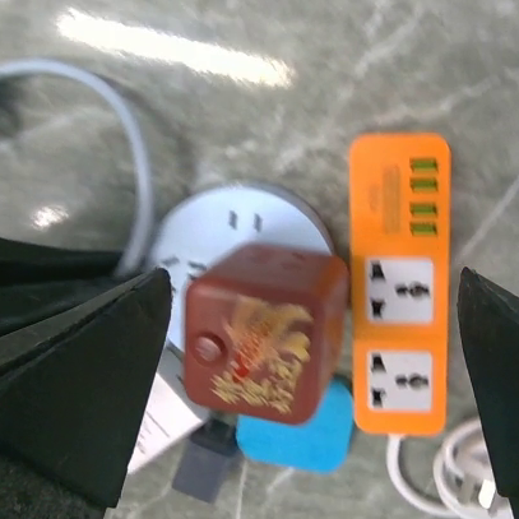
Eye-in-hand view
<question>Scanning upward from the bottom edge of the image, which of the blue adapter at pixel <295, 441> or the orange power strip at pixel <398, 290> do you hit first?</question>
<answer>the blue adapter</answer>
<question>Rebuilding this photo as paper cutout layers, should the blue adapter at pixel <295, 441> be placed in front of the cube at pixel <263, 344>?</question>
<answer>no</answer>
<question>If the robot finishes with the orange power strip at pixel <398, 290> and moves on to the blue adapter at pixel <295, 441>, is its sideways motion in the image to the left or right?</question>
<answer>left</answer>
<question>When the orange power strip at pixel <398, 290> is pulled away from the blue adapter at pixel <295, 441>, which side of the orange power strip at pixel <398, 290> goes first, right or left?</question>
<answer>right</answer>
